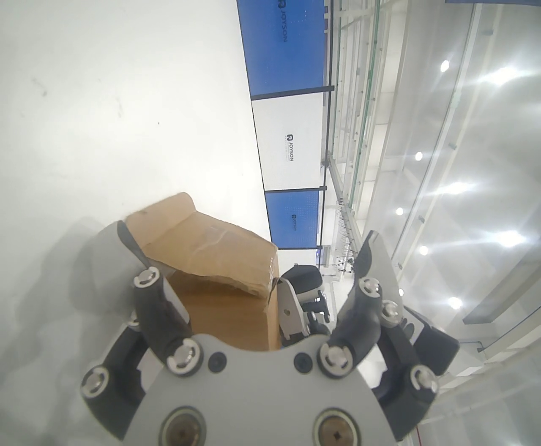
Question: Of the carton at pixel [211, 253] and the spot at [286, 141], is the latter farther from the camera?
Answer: Yes.

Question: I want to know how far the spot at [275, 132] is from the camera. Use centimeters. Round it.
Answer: 299 cm.

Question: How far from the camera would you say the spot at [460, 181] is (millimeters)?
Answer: 3980 mm.

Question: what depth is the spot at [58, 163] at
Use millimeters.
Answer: 81 mm.

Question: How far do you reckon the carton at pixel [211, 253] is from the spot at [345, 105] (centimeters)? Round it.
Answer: 658 cm.

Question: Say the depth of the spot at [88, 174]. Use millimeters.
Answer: 95 mm.

